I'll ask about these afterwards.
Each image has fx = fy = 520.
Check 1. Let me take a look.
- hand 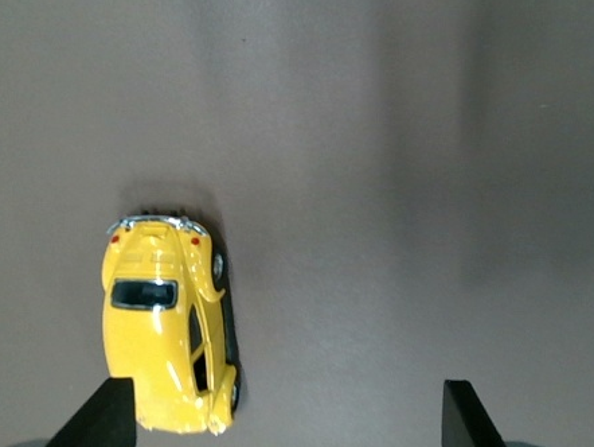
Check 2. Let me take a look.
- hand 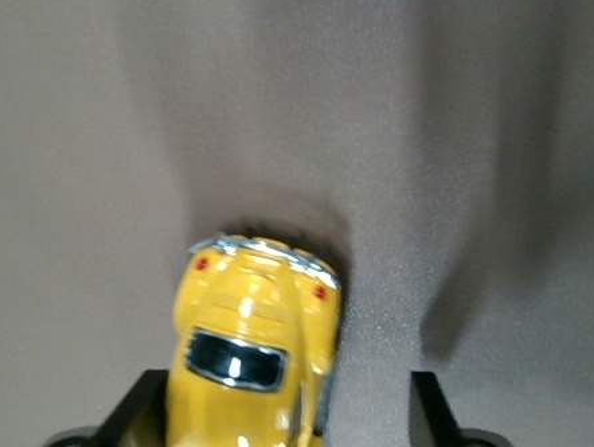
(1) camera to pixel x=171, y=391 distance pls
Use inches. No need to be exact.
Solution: 6
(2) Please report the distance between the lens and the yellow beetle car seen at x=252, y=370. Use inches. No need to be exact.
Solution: 5
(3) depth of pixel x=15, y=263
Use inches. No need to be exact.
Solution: 7
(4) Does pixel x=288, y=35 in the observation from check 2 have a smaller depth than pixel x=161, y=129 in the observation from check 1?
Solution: Yes.
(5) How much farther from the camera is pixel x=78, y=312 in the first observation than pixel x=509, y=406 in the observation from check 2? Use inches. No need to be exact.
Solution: 4
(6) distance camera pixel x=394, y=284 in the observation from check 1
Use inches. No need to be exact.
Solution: 9
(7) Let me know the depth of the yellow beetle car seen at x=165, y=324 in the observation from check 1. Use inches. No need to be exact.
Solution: 8
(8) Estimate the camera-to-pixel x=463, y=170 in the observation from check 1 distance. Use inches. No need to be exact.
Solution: 8
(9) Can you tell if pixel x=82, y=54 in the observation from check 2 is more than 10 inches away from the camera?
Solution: No.
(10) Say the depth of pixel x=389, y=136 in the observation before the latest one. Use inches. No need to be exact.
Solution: 7
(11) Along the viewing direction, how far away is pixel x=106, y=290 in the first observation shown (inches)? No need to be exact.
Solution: 8
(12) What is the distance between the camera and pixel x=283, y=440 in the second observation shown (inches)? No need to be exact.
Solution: 5
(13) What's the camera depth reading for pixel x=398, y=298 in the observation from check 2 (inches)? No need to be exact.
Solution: 6
